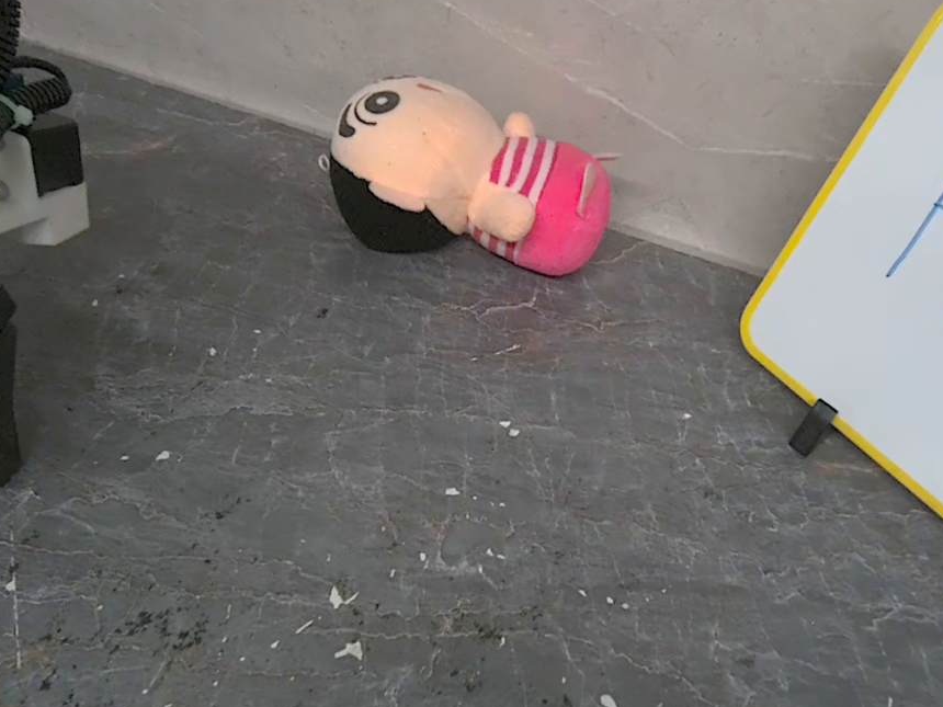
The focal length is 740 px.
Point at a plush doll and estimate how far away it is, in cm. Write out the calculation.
Pixel: (434, 175)
Endpoints: (329, 154), (610, 195)
Size in pixels = sqrt((610 - 329)^2 + (195 - 154)^2) = 284 px
True size: about 16.9 cm
Depth = focal length * true size / size in pixels = 740 * 16.9 / 284 = 44.0 cm
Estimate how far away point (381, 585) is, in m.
0.33
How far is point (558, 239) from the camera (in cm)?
45.9
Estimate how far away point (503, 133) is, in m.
0.47
